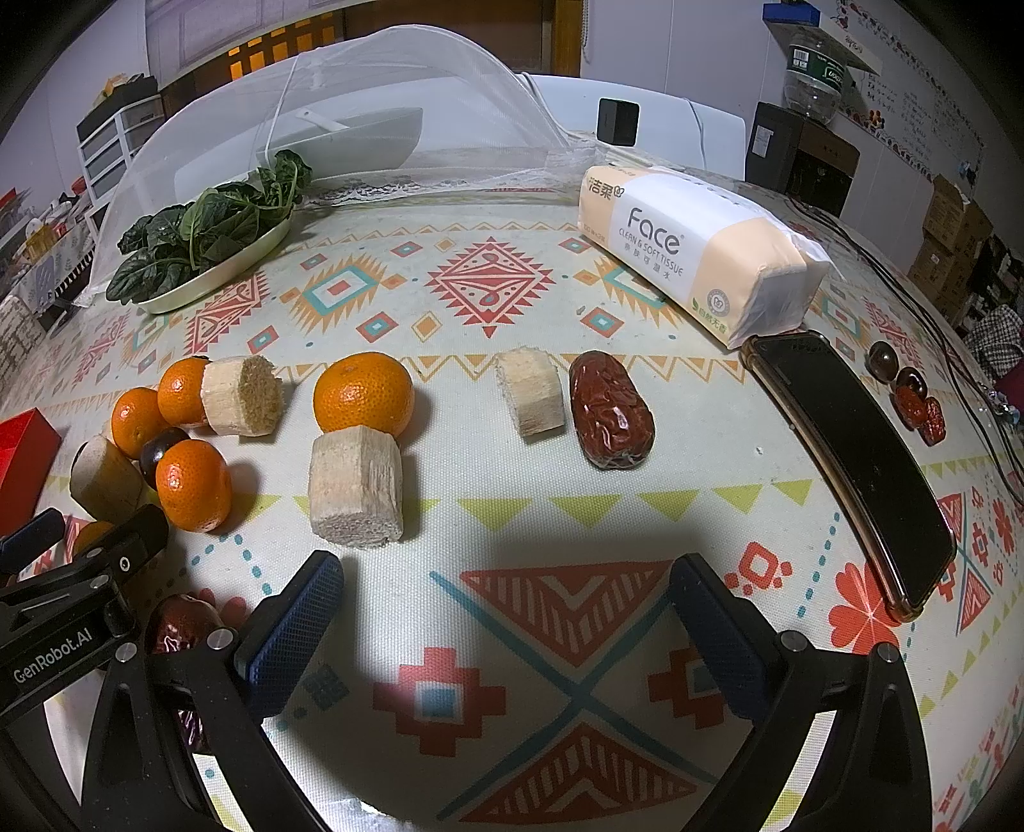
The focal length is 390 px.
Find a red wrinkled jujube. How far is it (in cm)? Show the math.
Pixel: (612, 410)
Opposite edges: (572, 417), (646, 403)
Apparent size = √((646 − 572)² + (417 − 403)²) = 75 px
Real size ≈ 2.5 cm
Depth = focal length × real size / apparent size = 390 × 2.5 / 75 = 13.0 cm
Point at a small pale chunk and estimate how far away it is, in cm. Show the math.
Pixel: (530, 394)
Opposite edges: (518, 347), (544, 432)
Apparent size = √((544 − 518)² + (432 − 347)²) = 89 px
Real size ≈ 3.0 cm
Depth = focal length × real size / apparent size = 390 × 3.0 / 89 = 13.1 cm
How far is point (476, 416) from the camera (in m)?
0.15
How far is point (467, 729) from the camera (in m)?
0.09
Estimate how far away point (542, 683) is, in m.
0.10
